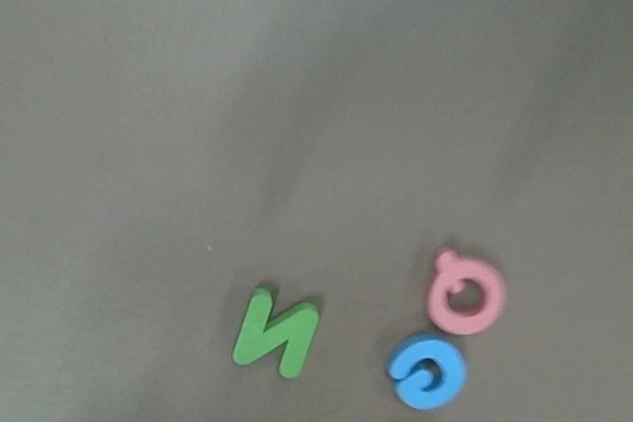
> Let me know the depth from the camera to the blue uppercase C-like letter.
10.6 inches
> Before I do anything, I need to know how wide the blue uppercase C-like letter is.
1.4 inches
